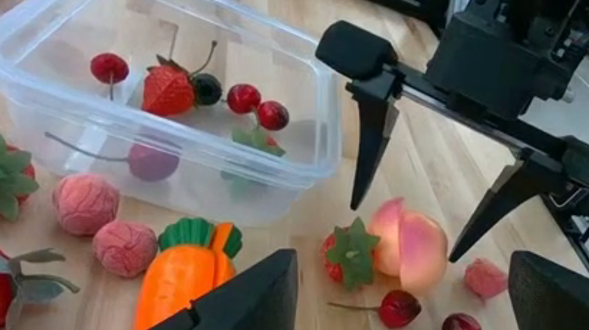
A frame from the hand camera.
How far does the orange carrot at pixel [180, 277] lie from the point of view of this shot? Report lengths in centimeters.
19.9 centimeters
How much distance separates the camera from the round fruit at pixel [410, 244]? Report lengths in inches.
10.7 inches
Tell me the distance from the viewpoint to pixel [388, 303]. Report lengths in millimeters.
253 millimeters
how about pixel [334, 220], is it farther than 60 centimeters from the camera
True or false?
false
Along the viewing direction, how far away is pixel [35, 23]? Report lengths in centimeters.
26.4 centimeters
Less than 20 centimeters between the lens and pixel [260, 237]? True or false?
false
